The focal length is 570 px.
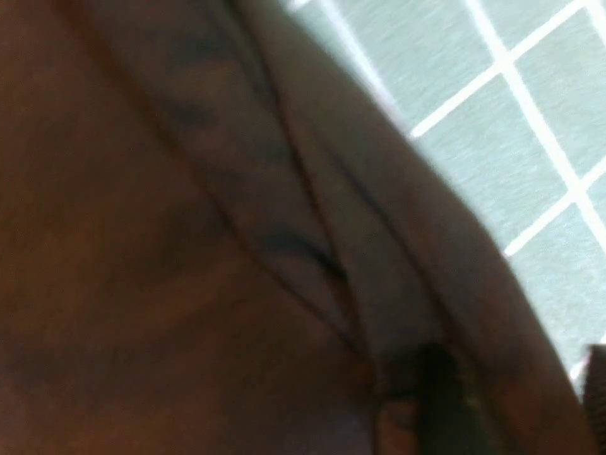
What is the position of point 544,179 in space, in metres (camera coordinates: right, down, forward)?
(0.072, -0.014, 0.171)

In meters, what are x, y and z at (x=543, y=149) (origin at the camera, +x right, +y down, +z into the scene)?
(0.072, -0.023, 0.170)

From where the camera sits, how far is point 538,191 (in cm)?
17.1

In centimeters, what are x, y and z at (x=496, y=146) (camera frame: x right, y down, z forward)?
(5.6, -2.4, 16.6)

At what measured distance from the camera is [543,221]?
0.563ft

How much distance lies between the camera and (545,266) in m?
0.172

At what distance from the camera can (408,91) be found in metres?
0.158

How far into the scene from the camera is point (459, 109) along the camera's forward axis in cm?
16.3

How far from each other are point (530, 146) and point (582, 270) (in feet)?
0.140

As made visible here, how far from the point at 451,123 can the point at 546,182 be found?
36 millimetres

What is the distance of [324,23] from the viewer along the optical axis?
0.150 metres

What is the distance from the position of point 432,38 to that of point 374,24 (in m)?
0.017

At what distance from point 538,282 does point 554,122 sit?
48mm

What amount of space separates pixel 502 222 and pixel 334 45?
70 mm

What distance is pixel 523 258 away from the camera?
0.551ft

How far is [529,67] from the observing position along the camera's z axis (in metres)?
0.168

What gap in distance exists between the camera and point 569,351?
0.172 m

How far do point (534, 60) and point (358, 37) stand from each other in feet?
0.181
